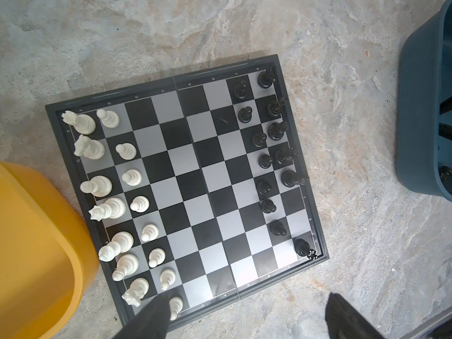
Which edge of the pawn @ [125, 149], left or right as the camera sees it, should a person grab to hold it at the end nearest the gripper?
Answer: right
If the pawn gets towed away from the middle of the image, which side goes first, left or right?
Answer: left
